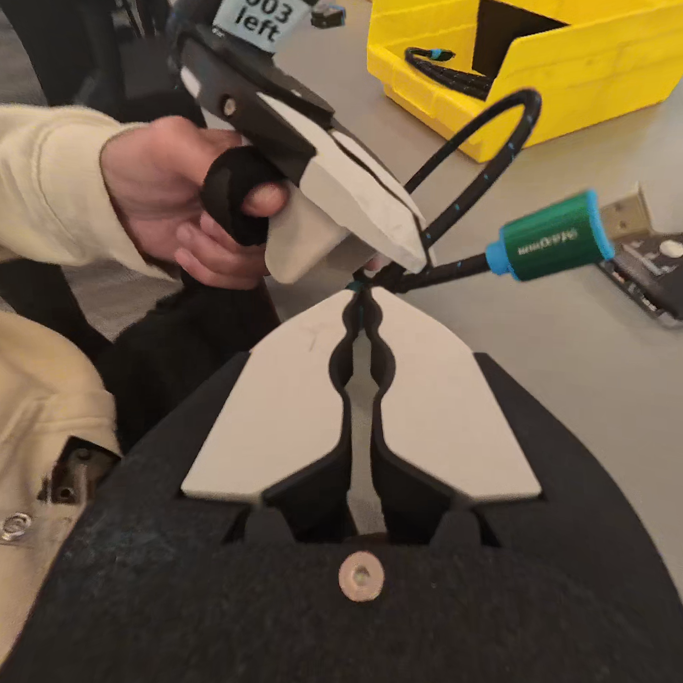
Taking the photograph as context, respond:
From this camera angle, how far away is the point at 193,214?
20.4 centimetres

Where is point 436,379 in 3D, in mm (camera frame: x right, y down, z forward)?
(23, 8, 86)

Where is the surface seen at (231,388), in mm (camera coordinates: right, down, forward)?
(-24, 10, 86)

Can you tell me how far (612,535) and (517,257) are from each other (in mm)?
76

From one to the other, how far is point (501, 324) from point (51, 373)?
28.2 centimetres

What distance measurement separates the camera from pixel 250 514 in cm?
6.4

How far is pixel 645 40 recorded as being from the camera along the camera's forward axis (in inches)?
11.54

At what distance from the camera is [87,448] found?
207mm

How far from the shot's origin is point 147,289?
124.6cm

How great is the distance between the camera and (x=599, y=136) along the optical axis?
350 millimetres

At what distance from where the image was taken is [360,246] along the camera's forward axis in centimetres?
17.7

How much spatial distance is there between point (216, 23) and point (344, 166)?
107mm

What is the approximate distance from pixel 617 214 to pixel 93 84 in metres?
1.274

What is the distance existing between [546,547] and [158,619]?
2.12 inches

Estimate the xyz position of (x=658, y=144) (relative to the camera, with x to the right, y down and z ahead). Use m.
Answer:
(0.318, -0.197, 0.334)

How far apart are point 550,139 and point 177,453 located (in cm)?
43.8

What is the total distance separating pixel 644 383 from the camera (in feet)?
0.657

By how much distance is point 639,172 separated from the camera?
0.311m
